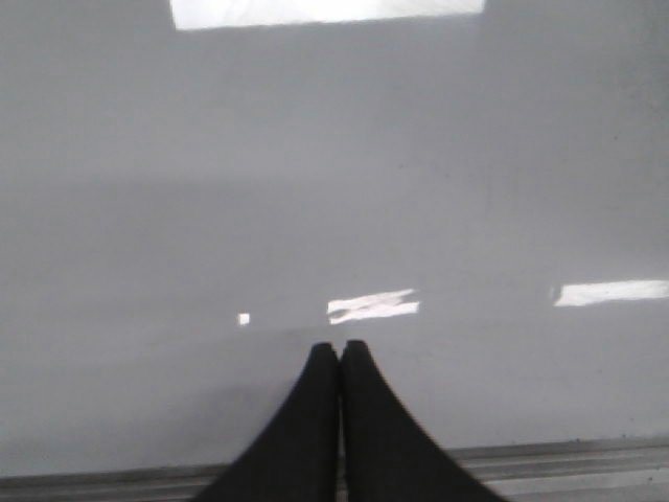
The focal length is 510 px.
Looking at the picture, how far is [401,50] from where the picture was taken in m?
0.164

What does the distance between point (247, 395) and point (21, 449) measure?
66 millimetres

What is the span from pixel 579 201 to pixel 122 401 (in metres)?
0.156

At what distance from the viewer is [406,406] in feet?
0.516

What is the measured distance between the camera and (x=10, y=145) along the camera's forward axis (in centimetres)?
15.8

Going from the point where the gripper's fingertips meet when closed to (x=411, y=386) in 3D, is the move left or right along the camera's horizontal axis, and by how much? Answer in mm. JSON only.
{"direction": "right", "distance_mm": 22}

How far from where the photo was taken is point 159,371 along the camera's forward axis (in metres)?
0.160

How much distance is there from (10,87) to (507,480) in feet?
0.619

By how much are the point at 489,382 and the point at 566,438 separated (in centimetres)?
2.9

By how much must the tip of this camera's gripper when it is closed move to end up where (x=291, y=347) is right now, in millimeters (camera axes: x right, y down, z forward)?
(-16, 2, 44)

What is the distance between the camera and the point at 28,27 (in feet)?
0.518

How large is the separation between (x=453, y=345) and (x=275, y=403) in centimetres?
5.9

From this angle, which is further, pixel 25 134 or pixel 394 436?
pixel 25 134

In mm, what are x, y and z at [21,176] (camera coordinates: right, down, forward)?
(-97, -19, 158)

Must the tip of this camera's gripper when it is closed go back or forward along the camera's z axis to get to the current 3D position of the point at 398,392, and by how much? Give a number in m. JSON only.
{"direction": "forward", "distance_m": 0.042}

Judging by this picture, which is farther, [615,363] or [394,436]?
[615,363]

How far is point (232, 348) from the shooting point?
16.1cm

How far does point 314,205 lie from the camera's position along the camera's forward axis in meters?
0.162

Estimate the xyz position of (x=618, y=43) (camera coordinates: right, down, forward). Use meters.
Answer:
(0.091, -0.064, 0.169)

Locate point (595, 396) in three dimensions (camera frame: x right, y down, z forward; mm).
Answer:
(81, 50, 163)

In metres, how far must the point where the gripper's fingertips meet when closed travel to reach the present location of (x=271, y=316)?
0.050

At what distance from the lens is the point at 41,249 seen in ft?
0.517

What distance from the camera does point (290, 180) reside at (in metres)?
0.162

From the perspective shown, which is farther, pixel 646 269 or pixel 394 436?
pixel 646 269

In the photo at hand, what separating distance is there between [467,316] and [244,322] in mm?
71
